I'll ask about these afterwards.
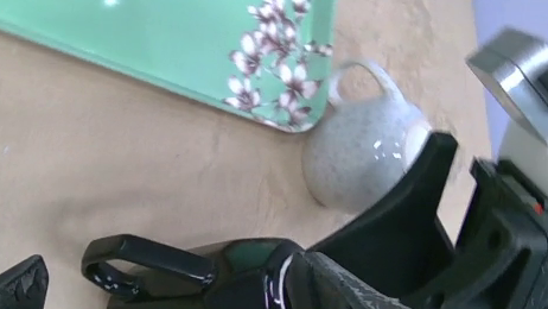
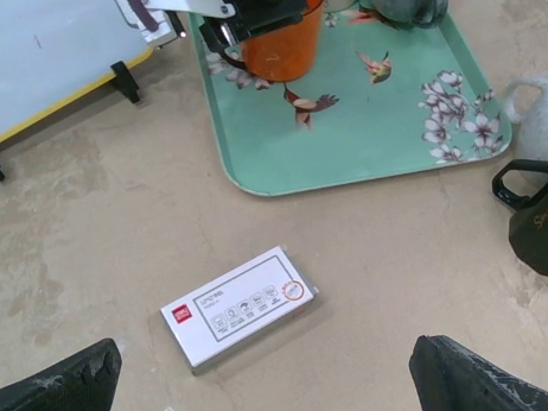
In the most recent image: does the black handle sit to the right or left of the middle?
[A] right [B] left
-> [A] right
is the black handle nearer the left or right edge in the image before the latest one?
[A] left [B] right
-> [A] left
